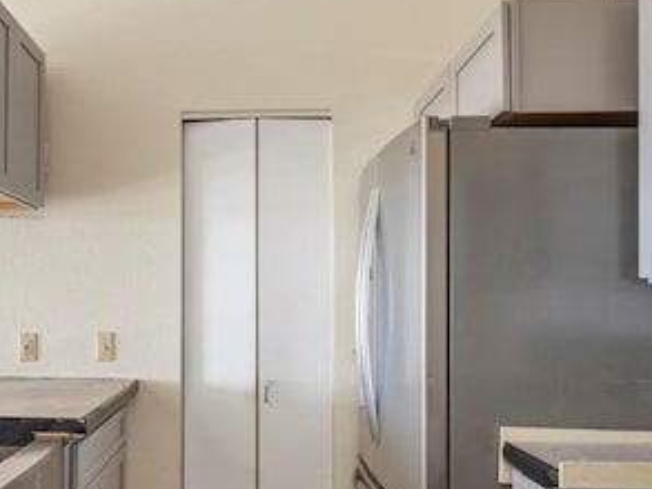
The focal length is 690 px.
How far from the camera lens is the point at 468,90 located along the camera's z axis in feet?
7.66

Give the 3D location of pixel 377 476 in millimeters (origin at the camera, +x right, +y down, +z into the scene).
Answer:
(153, 725, 2149)

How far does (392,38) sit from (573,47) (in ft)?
3.15

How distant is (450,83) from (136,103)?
3.98 feet

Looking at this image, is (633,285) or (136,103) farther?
(136,103)

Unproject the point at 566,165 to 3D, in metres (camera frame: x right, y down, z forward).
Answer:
(0.59, -0.19, 1.86)

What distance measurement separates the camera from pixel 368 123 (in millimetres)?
2845

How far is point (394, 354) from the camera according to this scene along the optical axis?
1930mm

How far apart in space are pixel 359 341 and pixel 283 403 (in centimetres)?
66

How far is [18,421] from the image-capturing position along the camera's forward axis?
1750 mm

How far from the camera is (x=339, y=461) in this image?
2708 millimetres

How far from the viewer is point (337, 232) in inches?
110

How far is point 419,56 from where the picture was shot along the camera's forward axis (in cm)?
290

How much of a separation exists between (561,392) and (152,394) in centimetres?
156

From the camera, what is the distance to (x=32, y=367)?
2622mm

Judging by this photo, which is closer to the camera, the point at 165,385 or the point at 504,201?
the point at 504,201

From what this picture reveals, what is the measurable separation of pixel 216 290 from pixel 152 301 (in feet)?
0.87

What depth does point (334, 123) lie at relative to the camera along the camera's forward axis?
2832 millimetres

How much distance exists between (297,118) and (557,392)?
5.06ft

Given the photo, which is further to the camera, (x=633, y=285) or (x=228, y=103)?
(x=228, y=103)

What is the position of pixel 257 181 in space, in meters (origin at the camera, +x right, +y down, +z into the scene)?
(-0.29, -0.25, 2.82)
